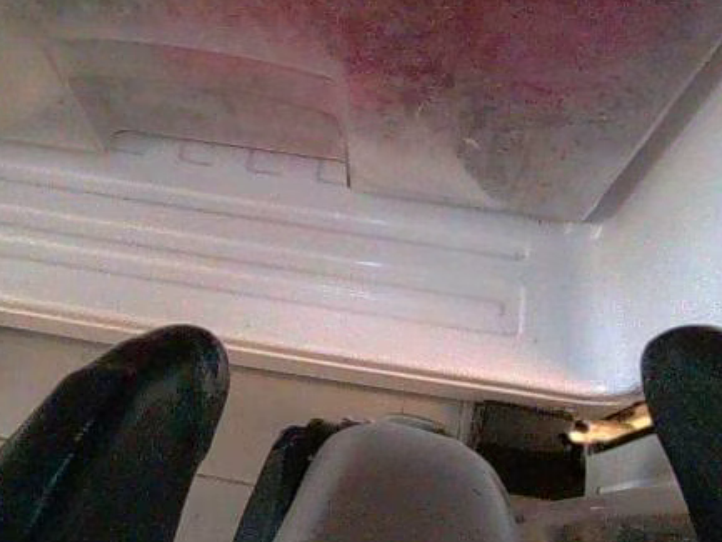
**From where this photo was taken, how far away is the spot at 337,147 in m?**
Around 0.421 m.

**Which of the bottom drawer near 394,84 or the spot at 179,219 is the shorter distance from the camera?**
The bottom drawer near 394,84.

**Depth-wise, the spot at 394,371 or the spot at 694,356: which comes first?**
The spot at 694,356.

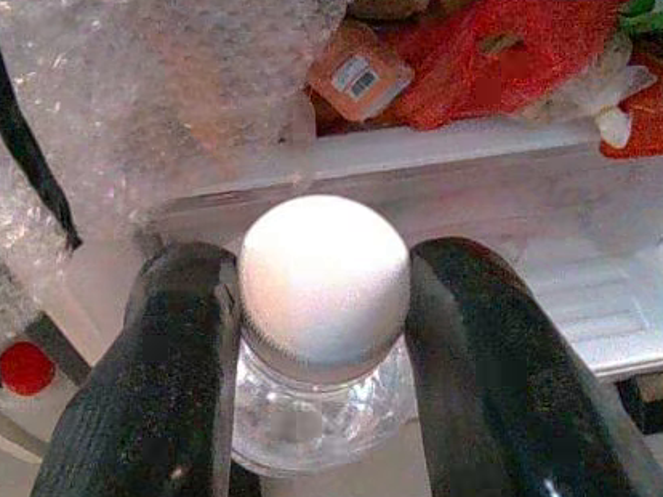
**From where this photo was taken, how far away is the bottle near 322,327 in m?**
Around 0.092 m.

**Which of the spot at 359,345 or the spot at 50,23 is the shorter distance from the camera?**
The spot at 359,345.

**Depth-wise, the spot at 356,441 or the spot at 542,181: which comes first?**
The spot at 356,441.

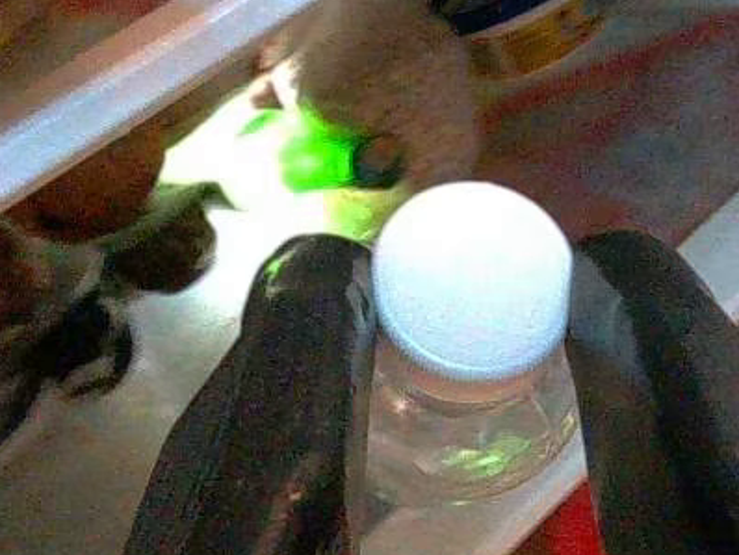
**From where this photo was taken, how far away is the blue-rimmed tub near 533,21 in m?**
Around 0.424 m.

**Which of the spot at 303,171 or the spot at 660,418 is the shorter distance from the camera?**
The spot at 660,418.

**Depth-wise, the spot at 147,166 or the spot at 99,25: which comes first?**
The spot at 99,25.

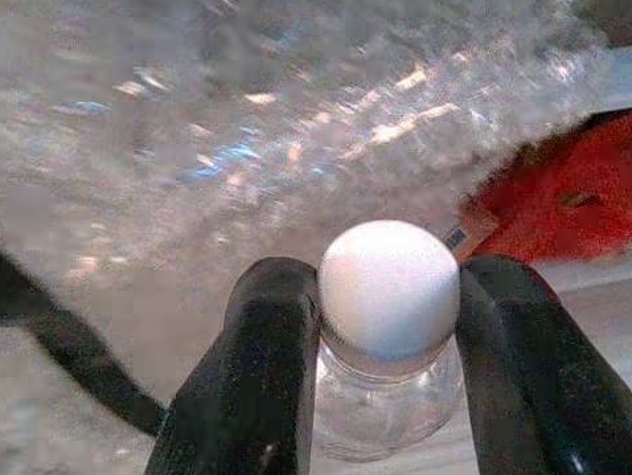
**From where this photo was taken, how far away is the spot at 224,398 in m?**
Around 0.062 m.

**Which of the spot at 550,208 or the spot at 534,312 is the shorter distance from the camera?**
The spot at 534,312.

